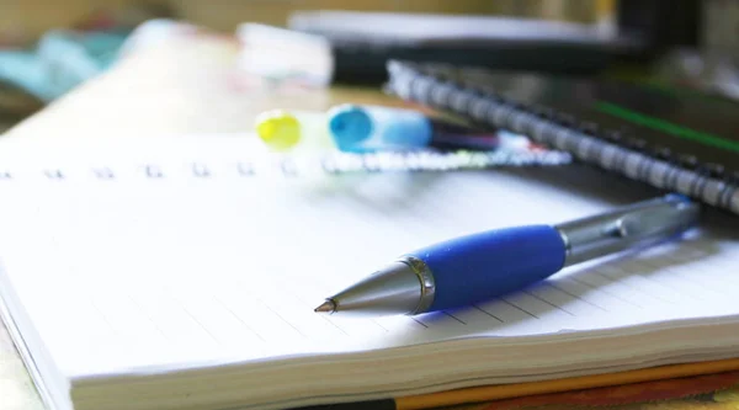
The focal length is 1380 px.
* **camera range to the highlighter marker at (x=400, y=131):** 57.6 cm.
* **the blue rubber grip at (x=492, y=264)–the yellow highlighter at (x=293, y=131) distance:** 19.0 cm.
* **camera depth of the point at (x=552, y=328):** 38.1 cm.
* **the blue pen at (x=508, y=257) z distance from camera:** 39.8 cm.
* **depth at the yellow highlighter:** 56.5 cm.
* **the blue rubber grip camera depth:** 39.3 cm.
